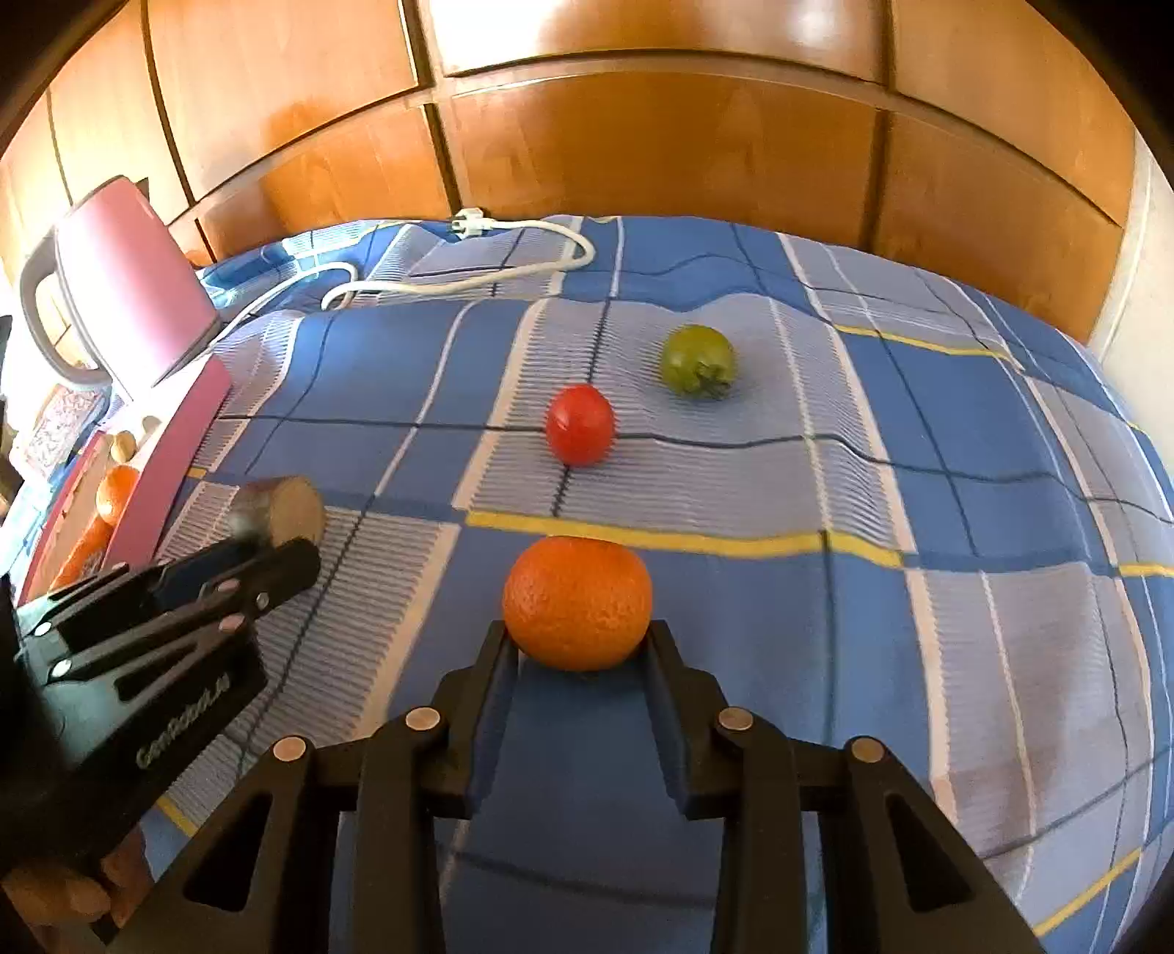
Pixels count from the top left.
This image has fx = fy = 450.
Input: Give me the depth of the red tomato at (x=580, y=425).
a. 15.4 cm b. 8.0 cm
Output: a
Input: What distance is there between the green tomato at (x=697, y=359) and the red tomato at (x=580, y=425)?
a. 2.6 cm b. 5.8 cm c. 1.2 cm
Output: b
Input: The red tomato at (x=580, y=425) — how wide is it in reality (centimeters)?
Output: 2.5 cm
